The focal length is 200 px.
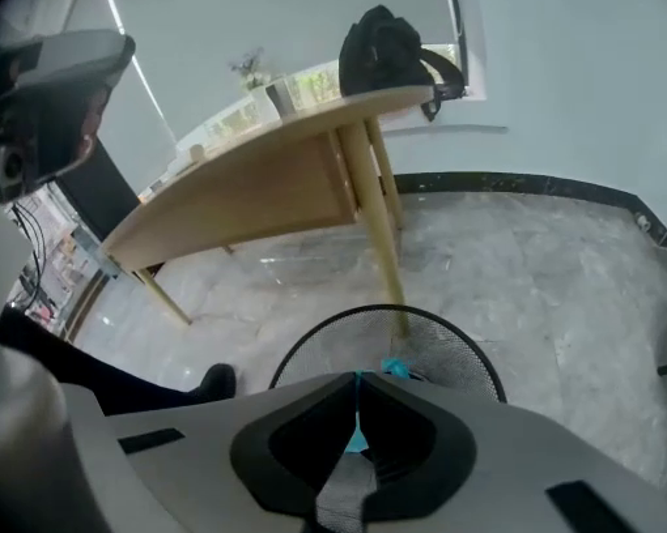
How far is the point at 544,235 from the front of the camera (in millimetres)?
450

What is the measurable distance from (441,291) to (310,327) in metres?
0.375

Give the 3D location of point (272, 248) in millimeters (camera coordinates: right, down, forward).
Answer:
(-274, -80, 884)

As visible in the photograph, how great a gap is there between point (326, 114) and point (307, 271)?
1.941 ft

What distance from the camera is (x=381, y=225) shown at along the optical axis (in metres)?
0.258

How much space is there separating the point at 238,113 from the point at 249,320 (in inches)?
47.58

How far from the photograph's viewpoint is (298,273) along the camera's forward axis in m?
0.715

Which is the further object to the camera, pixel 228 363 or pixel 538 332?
pixel 228 363

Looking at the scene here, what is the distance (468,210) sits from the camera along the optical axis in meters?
0.644

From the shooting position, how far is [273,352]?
1.748 feet

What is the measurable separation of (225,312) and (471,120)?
114.9 cm

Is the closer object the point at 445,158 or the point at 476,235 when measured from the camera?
the point at 476,235

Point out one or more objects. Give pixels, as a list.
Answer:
- teal trash [396, 370]
- bin [466, 350]

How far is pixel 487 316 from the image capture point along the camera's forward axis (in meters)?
0.381

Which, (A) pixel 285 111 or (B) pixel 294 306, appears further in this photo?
(A) pixel 285 111

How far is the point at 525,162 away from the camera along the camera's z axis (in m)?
0.522

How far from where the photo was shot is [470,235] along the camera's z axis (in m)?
0.563

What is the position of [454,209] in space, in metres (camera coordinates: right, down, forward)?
(0.469, -0.231, 0.673)
